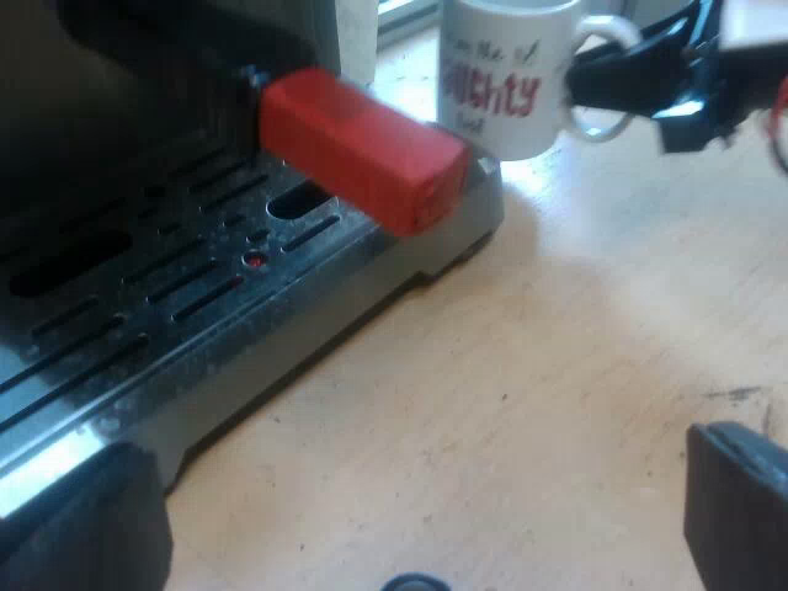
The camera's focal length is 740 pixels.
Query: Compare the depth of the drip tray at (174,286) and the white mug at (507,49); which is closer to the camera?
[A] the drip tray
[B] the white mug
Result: A
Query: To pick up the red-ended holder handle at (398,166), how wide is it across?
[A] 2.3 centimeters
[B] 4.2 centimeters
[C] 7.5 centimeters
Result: A
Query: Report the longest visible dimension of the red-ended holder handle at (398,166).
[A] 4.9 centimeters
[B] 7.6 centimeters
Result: A
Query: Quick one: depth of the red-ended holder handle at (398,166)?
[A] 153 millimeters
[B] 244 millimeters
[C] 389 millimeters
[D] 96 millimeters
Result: A
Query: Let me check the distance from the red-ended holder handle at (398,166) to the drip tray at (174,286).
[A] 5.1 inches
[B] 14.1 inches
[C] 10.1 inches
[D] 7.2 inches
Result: D
